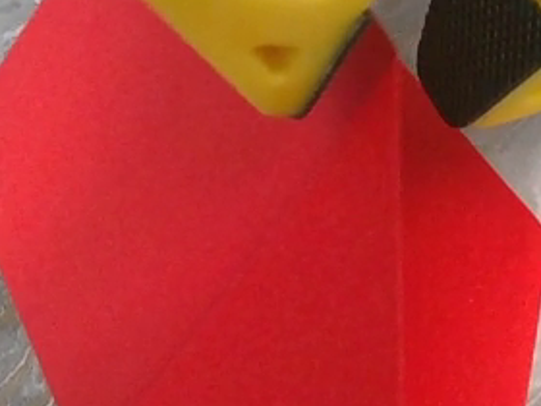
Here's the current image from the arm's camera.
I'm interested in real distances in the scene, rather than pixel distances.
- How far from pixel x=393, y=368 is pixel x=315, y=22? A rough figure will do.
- 5 cm.
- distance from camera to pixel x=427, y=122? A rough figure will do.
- 13 cm.
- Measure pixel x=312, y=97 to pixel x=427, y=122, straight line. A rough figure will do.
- 5 cm.
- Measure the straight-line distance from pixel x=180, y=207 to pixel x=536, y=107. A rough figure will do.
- 7 cm.
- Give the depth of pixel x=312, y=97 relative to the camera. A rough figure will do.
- 9 cm.
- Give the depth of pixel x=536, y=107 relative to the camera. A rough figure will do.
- 10 cm.
